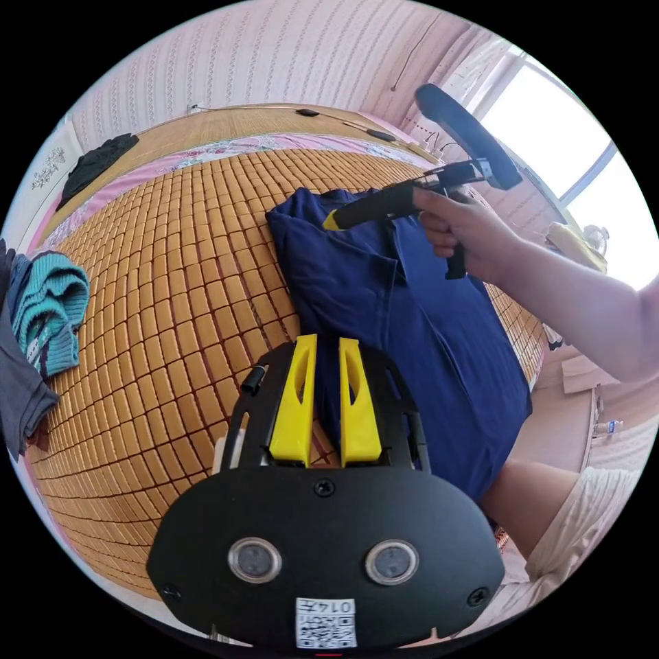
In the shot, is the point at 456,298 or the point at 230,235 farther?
the point at 456,298

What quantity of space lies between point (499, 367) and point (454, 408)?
0.20 metres

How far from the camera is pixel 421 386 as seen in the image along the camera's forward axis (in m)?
0.30

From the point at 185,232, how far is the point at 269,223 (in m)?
0.17

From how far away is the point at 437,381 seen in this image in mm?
308

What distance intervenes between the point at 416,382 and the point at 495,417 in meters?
0.25

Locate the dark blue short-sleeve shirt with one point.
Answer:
[412, 329]

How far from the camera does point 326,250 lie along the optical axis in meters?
0.33

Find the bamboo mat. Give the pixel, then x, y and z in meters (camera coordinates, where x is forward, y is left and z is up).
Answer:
(178,274), at (0.252, 0.261, 0.099)

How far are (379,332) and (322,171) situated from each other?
524 millimetres

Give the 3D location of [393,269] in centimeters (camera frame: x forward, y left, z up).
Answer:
(34.5, -11.3, 12.3)

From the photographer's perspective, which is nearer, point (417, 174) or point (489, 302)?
point (489, 302)

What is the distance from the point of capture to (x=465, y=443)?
28.2cm

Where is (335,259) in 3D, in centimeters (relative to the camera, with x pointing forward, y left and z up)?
(32.8, -0.2, 13.4)

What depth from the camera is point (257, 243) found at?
315mm

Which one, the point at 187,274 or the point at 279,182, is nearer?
the point at 187,274

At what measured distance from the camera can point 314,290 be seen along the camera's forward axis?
29.6 centimetres

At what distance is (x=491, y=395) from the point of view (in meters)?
0.33

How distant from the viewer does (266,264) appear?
30.6 centimetres
